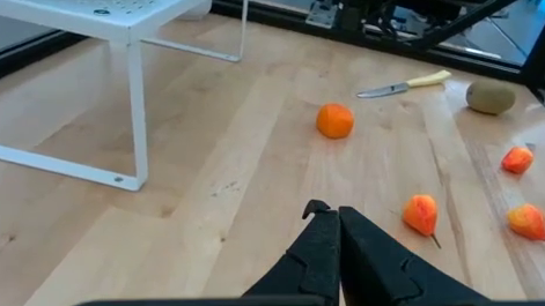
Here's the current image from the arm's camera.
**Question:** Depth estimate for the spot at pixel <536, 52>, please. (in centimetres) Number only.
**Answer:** 65.0

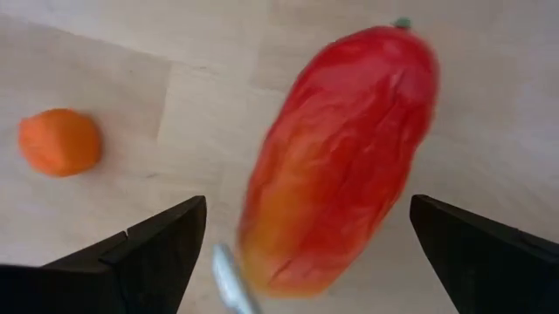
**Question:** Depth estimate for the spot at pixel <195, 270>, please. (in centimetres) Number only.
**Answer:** 17.4

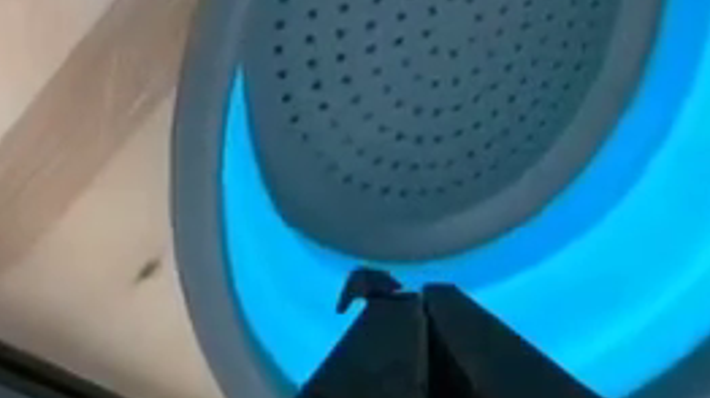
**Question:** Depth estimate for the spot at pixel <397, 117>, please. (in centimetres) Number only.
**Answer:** 24.0

